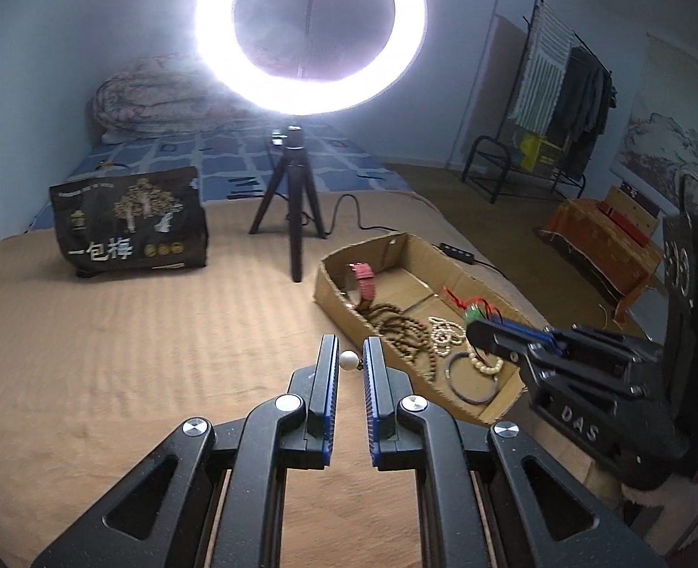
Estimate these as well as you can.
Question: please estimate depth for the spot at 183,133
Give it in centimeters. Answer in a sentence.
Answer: Looking through the camera, the spot at 183,133 is about 85.8 centimetres away.

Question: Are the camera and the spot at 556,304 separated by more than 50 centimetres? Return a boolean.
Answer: True

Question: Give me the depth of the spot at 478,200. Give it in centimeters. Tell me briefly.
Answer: The depth of the spot at 478,200 is 173.8 centimetres.

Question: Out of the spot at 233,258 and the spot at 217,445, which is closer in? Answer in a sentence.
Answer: Checking the spot at 233,258 against the spot at 217,445, the one with less depth is the spot at 217,445.

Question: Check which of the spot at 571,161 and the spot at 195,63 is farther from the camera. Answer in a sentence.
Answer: Of the two, the spot at 571,161 and the spot at 195,63, the farther is the spot at 571,161.

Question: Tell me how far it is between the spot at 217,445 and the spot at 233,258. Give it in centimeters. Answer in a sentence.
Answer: The real-world distance between the spot at 217,445 and the spot at 233,258 is approximately 38.1 centimetres.

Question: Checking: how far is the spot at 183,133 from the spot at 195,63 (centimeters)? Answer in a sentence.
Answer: As the crow flies, the spot at 183,133 to the spot at 195,63 is 26.2 centimetres.

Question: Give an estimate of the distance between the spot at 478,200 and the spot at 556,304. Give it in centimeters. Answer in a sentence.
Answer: The spot at 556,304 lies at a distance from the spot at 478,200 of about 91.1 centimetres.

